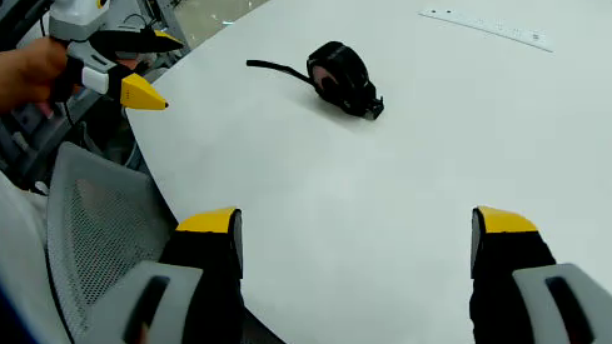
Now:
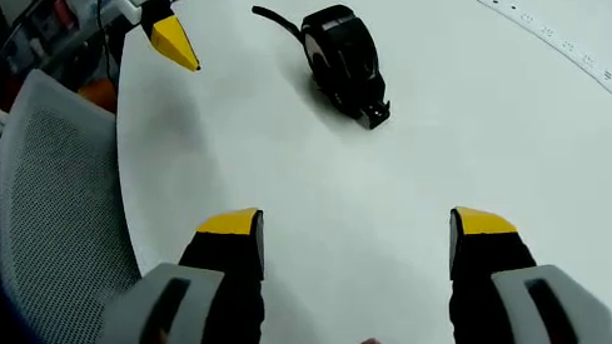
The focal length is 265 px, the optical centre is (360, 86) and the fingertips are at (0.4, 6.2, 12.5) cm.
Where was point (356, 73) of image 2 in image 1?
[357, 83]
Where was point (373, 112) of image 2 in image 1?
[372, 107]
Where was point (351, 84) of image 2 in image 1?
[355, 92]
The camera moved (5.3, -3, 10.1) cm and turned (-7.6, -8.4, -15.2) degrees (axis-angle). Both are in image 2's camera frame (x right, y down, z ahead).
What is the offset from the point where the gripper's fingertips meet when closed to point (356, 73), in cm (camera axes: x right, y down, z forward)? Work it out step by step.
Match in image 1: (357, 83)
Lens distortion: small
With the camera's turn undone = (357, 83) rotated by (7.6, 8.4, 15.2) degrees = (401, 52)
Disparity in x = 401 - 356 = 45 px
Pixels from centre = 401 - 360 = 41 px
Depth = (focal length * move right - pixels from centre * move ahead) / disparity = (265 * 5.3 - 41 * 10.1) / 45 = (1404.5 - 414.1) / 45 = 990.4 / 45 = 22.0 cm
Right of the camera = (x - centre x) * depth / focal length = (356 - 360) * 22.0 / 265 = -0.3 cm
Down from the camera = (y - centre y) * depth / focal length = (73 - 86) * 22.0 / 265 = -1.1 cm
From the fingertips = (right, down, depth) - fingertips = (-0.3, -1.1, 22.0) - (0.4, 6.2, 12.5) = (-0.7, -7.3, 9.5) cm
Would closing now pinch that exact spot? no
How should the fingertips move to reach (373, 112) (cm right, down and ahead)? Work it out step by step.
Match in image 1: (372, 107)
Lens distortion: small
With the camera's turn undone = (372, 107) rotated by (7.6, 8.4, 15.2) degrees = (410, 80)
Disparity in x = 410 - 373 = 37 px
Pixels from centre = 410 - 360 = 50 px
Depth = (focal length * move right - pixels from centre * move ahead) / disparity = (265 * 5.3 - 50 * 10.1) / 37 = (1404.5 - 505) / 37 = 899.5 / 37 = 24.3 cm
Right of the camera = (x - centre x) * depth / focal length = (373 - 360) * 24.3 / 265 = 1.2 cm
Down from the camera = (y - centre y) * depth / focal length = (112 - 86) * 24.3 / 265 = 2.4 cm
From the fingertips = (right, down, depth) - fingertips = (1.2, 2.4, 24.3) - (0.4, 6.2, 12.5) = (0.8, -3.8, 11.8) cm
Would closing now pinch that exact spot? no
